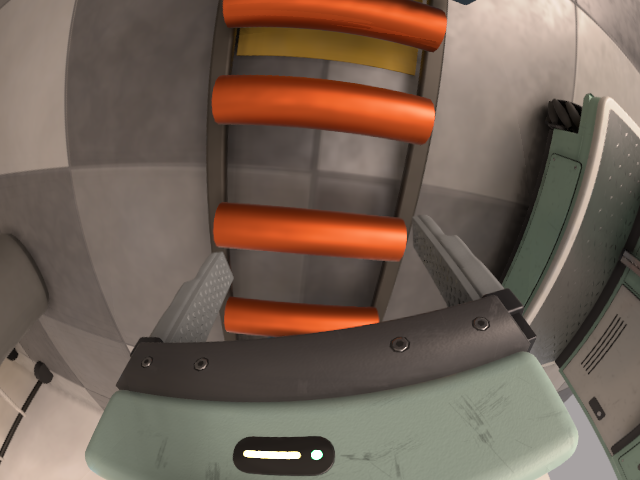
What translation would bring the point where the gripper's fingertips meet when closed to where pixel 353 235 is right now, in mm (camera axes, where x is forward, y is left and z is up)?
(168, -42, 11)

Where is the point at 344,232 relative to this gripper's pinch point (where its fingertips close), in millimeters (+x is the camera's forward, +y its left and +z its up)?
(167, -31, 14)

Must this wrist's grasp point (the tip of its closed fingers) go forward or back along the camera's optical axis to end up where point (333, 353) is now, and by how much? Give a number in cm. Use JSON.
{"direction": "back", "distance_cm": 9.5}

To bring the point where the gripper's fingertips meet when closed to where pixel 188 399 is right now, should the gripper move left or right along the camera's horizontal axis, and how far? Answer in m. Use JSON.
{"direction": "left", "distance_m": 0.030}

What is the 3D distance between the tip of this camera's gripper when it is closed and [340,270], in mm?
332

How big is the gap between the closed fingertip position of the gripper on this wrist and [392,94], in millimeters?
206

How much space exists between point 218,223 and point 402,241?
0.229m

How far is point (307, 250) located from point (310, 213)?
0.046 metres

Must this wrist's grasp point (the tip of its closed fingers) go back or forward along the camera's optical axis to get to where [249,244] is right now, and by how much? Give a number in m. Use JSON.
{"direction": "forward", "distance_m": 0.169}

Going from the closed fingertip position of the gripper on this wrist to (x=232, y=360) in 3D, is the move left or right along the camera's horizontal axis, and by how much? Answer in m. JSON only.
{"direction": "left", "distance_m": 0.020}

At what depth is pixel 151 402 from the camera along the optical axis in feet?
0.160

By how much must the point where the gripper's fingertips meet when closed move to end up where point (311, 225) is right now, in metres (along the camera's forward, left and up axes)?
(0.166, 0.008, 0.023)

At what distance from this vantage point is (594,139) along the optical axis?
21.7cm

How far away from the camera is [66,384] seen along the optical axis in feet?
2.626

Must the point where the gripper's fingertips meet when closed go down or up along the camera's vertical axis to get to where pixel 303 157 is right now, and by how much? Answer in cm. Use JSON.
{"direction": "up", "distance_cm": 12.8}

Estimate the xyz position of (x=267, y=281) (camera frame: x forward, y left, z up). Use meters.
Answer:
(0.486, 0.097, -0.077)

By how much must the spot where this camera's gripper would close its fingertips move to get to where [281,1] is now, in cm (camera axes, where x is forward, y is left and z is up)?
(4.1, 3.7, 24.8)

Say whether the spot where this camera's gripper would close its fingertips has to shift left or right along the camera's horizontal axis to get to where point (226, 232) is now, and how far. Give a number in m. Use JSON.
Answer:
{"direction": "left", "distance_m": 0.111}

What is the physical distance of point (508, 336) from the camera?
0.048m
